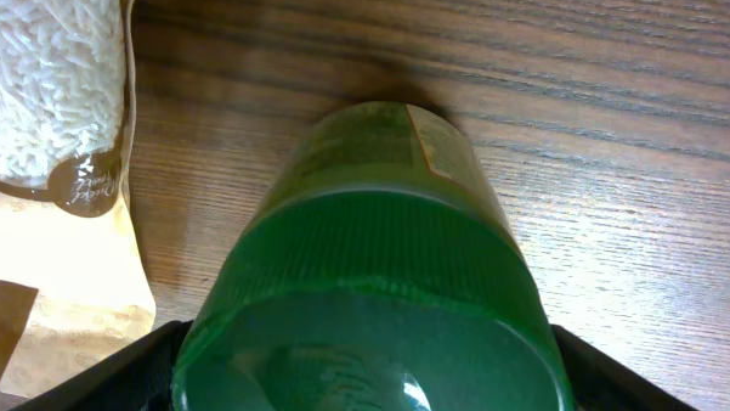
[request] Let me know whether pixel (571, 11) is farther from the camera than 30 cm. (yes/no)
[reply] no
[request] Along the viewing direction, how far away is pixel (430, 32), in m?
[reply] 0.110
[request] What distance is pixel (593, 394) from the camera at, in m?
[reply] 0.072
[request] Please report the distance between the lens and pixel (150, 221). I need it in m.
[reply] 0.150
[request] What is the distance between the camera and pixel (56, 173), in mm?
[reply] 106
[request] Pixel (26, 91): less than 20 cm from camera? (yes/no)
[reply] yes
